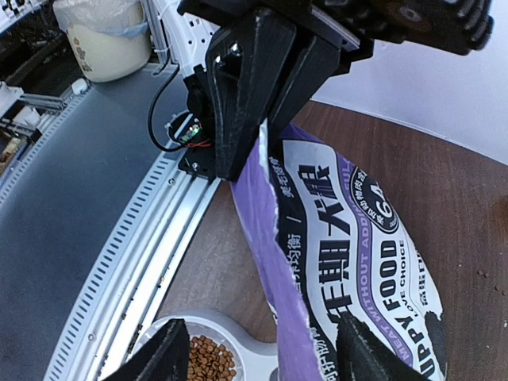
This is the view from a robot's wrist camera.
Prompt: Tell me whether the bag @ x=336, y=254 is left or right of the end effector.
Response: right

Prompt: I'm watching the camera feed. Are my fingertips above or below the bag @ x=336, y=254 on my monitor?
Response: below

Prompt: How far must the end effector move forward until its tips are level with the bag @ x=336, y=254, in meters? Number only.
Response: 0.066

